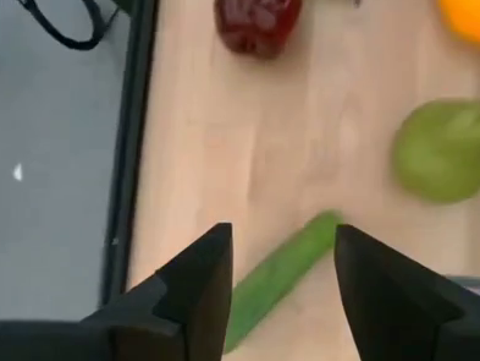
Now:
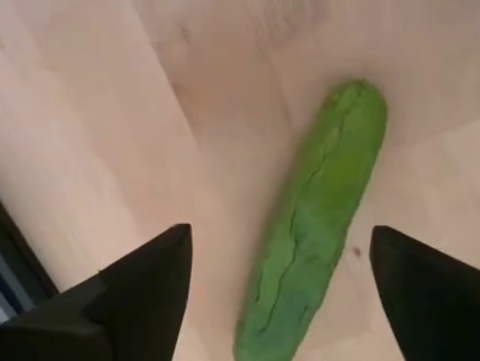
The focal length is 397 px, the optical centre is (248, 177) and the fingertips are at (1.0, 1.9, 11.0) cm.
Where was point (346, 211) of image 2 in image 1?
[300, 269]
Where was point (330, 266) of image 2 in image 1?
[280, 293]
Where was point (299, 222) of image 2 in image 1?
[276, 263]
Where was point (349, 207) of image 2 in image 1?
[299, 269]
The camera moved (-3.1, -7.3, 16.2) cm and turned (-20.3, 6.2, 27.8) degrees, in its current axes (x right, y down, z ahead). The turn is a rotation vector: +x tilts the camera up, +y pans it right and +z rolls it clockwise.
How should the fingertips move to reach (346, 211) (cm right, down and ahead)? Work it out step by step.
Same point in image 1: (300, 269)
Lens distortion: small
Without the rotation = (300, 269) rotated by (20.3, -6.2, -27.8) degrees = (260, 108)
Shift in y = 108 - 211 = -103 px
Pixels from centre = 108 - 177 = -69 px
Depth = (focal length × move down - pixels from centre × move ahead) / shift = (397 × (-7.3) - (-69) × 16.2) / (-103) = (-2898.1 - (-1117.8)) / (-103) = -1780.3 / (-103) = 17.3 cm
Right of the camera = (x - centre x) × depth / focal length = (346 - 248) × 17.3 / 397 = 4.3 cm
Down from the camera = (y - centre y) × depth / focal length = (211 - 177) × 17.3 / 397 = 1.5 cm
Offset = (right, down, depth) - fingertips = (4.3, 1.5, 17.3) - (1.0, 1.9, 11.0) = (3.3, -0.4, 6.3) cm
Is that point where the fingertips would close? no
